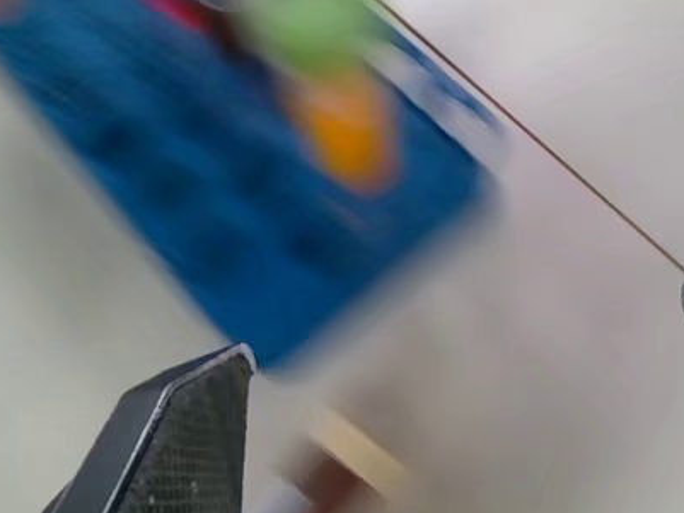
Prompt: What is the distance between the camera and the surface at (79,82)? No need to be exact. Say it as you would aloud.
Response: Twenty-eight centimetres

Prompt: Find the depth of the surface at (140,489). No need to be exact. Say it as you would aloud.
Response: Seven centimetres

Prompt: Of the surface at (123,432) and the surface at (157,242), which has the smaller depth?
Response: The surface at (123,432)

Prompt: Distance to the surface at (57,179) exceeds distance to the surface at (306,311) by how much? No need to be exact. Say it as you would aloud.
Response: Eight centimetres

Prompt: quick q: the surface at (58,261) under 10 centimetres from the cam? (yes/no)
Response: No

